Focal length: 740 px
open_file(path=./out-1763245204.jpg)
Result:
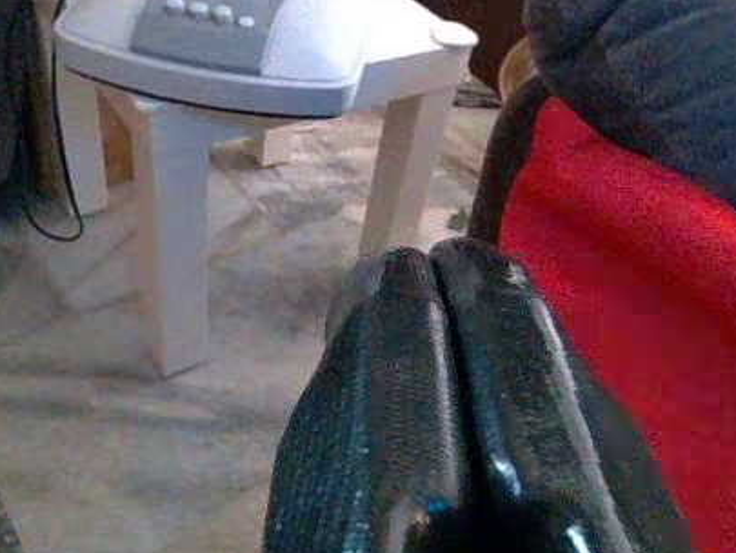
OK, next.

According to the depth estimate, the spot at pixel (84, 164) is 0.877 m from the camera.
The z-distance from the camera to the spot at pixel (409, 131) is 0.782 m.
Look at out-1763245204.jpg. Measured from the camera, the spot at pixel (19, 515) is 0.695 m away.
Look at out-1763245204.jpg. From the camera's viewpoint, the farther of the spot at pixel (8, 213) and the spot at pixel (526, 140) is the spot at pixel (8, 213).
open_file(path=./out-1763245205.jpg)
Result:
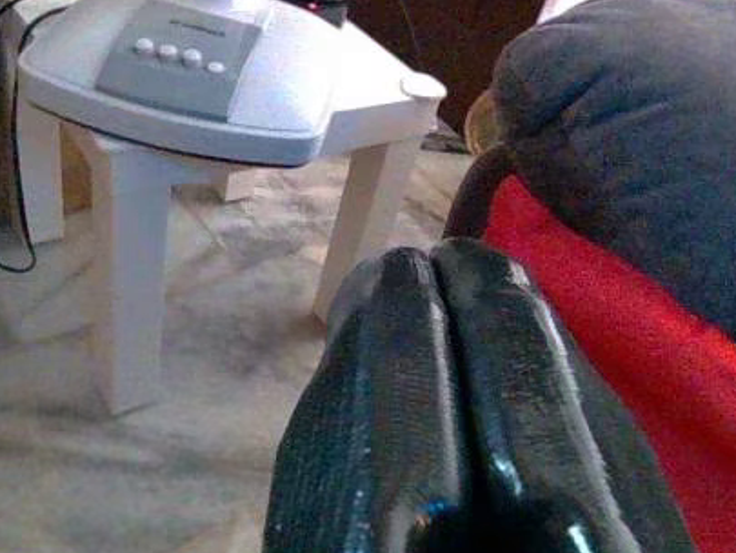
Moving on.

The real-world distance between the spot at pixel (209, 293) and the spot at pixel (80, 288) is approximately 0.154 m.
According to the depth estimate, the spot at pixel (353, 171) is 0.806 m from the camera.
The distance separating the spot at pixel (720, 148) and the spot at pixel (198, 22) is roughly 0.438 m.
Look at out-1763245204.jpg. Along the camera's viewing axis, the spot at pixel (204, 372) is 0.829 m out.
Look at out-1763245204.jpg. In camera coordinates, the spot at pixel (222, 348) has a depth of 0.852 m.
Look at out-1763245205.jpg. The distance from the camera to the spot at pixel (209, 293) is 0.938 m.
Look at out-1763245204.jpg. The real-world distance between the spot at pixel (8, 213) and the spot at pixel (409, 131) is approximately 0.530 m.
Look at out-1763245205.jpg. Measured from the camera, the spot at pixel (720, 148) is 0.298 m away.
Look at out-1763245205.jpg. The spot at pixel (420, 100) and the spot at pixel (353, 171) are 0.119 m apart.
